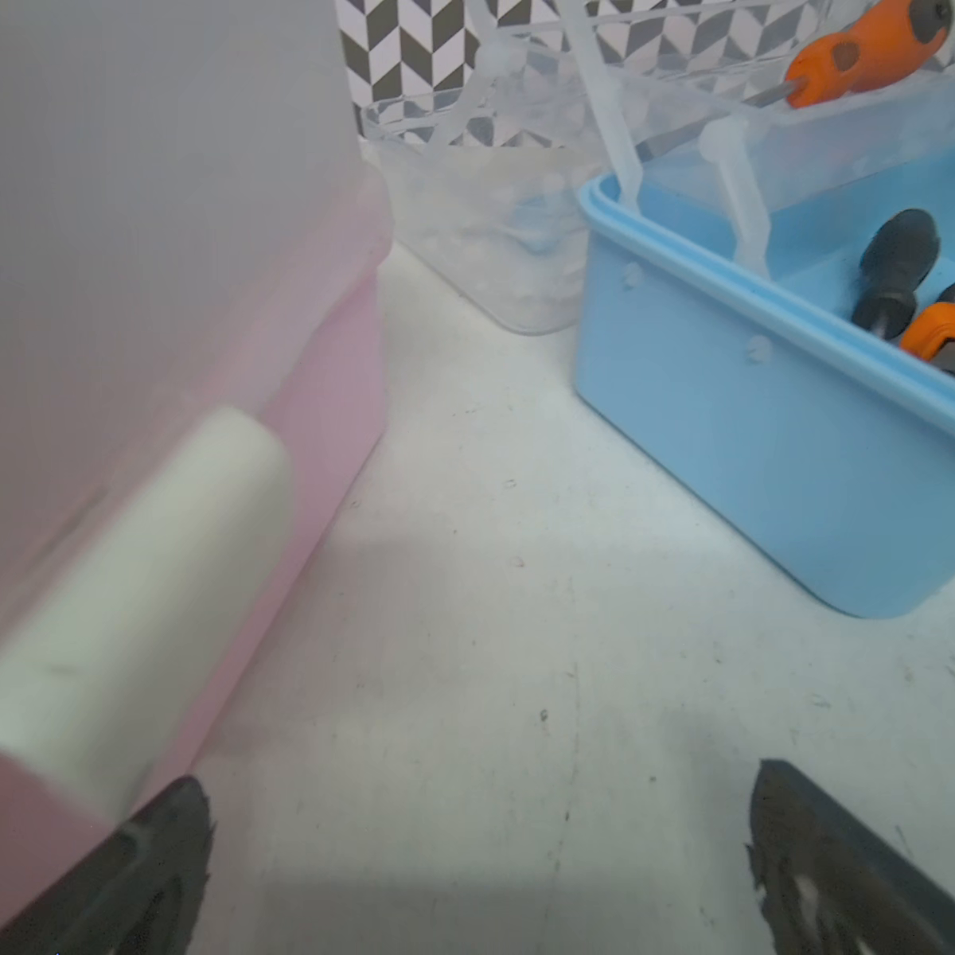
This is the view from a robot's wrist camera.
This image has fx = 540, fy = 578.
Q: For alignment with the orange screwdriver at (x=866, y=44), how should the TCP move across and up or down in its own frame (cm)?
A: right 18.2cm and up 14.3cm
Q: Would the gripper still be short of the orange screwdriver at (x=866, y=44) after advancing 50cm in the direction it points? (yes/no)
A: no
